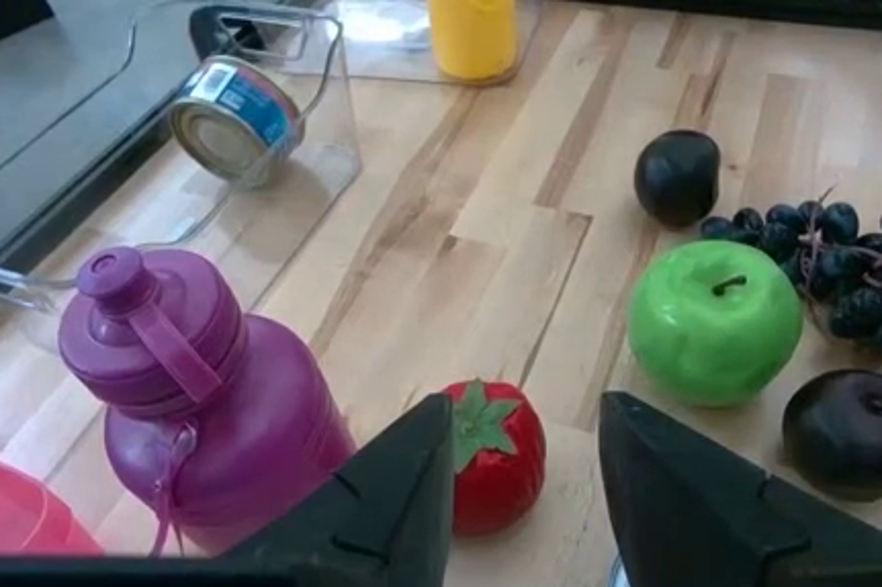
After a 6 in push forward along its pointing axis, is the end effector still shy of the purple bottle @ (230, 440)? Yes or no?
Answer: No.
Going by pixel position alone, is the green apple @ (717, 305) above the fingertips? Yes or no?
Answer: Yes.
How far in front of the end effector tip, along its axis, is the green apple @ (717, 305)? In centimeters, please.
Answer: About 18.5 cm.
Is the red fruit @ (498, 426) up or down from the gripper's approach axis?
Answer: Down.
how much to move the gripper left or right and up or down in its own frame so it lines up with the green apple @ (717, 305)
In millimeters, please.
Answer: Right 101 mm / down 49 mm.
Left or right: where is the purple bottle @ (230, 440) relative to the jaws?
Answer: Left.
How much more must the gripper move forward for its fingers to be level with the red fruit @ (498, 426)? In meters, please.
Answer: About 0.149 m.
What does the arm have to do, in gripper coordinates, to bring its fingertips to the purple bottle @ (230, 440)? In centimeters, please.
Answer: Left 8.2 cm / down 5.2 cm / forward 7.5 cm.
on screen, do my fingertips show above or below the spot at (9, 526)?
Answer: Above.
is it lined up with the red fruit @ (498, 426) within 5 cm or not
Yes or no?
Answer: No.
